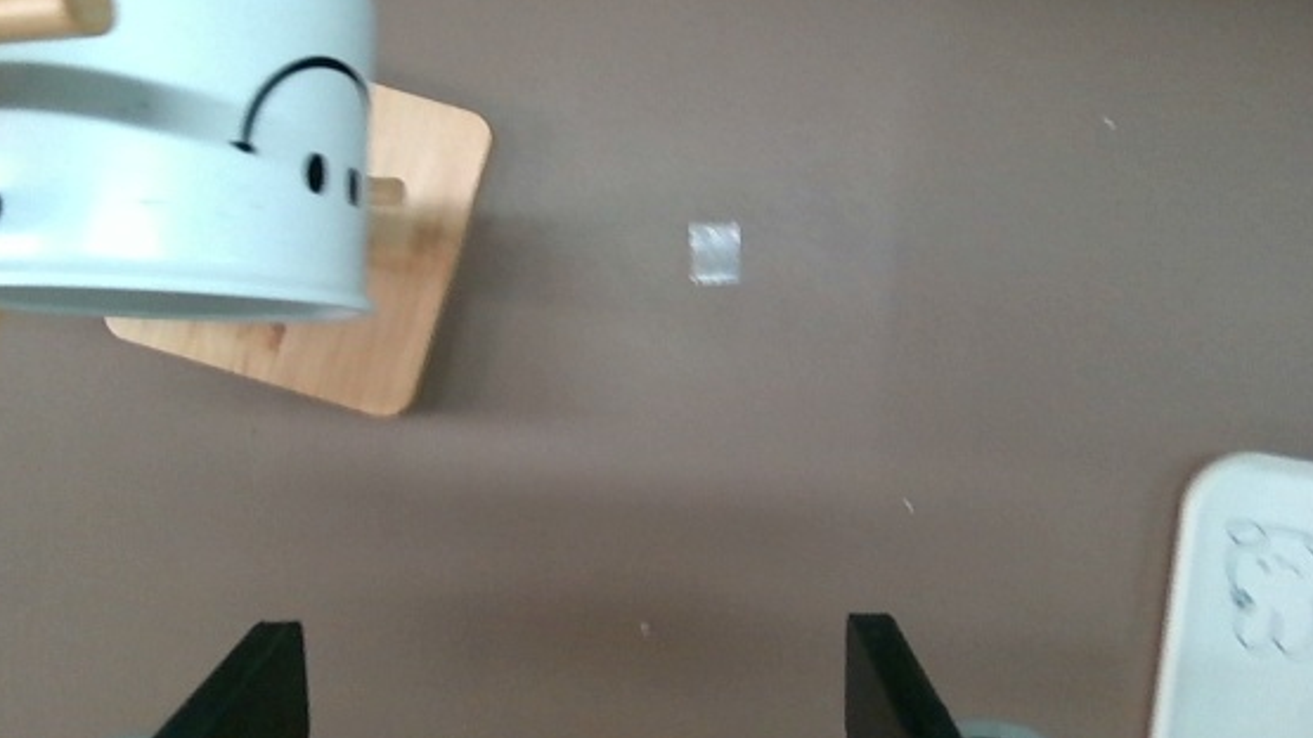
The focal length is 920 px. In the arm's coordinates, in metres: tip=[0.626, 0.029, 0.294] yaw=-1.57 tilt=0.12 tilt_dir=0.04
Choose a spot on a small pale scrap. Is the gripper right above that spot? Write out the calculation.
Small pale scrap: pixel (713, 240)
Where the gripper would land: (624, 435)
Gap right in the picture ≈ 0.047 m
Gap up in the picture ≈ 0.099 m
Picture right, in the arm's axes = (cos(yaw), sin(yaw)) = (cos(-1.57), sin(-1.57)) = (0.001, -1.000)
Picture up, in the arm's axes = (-sin(yaw), cos(yaw)) = (1.000, 0.001)
Move = gap right · picture right + gap up · picture up = 0.047 · (0.001, -1.000) + 0.099 · (1.000, 0.001) = (0.099, -0.047) m
Goal = tip + move = (0.626, 0.029) + (0.099, -0.047) = (0.725, -0.018) m
Length of the move = √(0.099² + (-0.047)²) = 0.110 m
Lined up (within 0.02 m)? 0.110 ≥ 0.02, so no
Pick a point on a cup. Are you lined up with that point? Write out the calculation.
Cup: pixel (162, 164)
Where the gripper would land: (624, 435)
Gap right in the picture ≈ -0.084 m
Gap up in the picture ≈ 0.090 m
Picture right, in the arm's axes = (cos(yaw), sin(yaw)) = (cos(-1.57), sin(-1.57)) = (0.001, -1.000)
Picture up, in the arm's axes = (-sin(yaw), cos(yaw)) = (1.000, 0.001)
Move = gap right · picture right + gap up · picture up = -0.084 · (0.001, -1.000) + 0.090 · (1.000, 0.001) = (0.090, 0.084) m
Goal = tip + move = (0.626, 0.029) + (0.090, 0.084) = (0.716, 0.113) m
Length of the move = √(0.090² + 0.084²) = 0.123 m
Lined up (within 0.02 m)? 0.123 ≥ 0.02, so no
